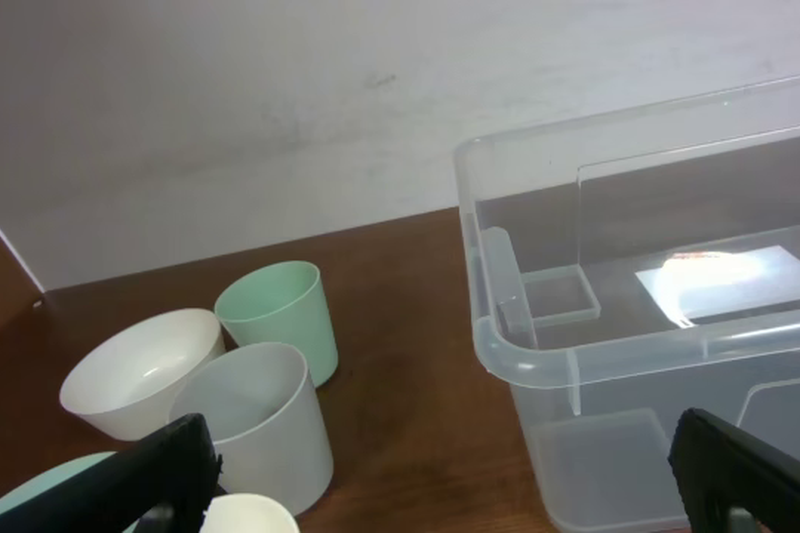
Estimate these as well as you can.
Prompt: Taking min over x of the image's centre point and the white bowl at pixel [123, 384], which would be picked, the centre or the object? Return JSON.
Response: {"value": "the object"}

Prompt: Starting at the middle of the photo, does the path to the white bowl at pixel [123, 384] head away from or towards the left border? Return JSON.
Response: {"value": "towards"}

Prompt: Suppose the image is mirrored so that its left and right trade places. Is the container at pixel [692, 227] then on the right or left side? Return JSON.
Response: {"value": "left"}

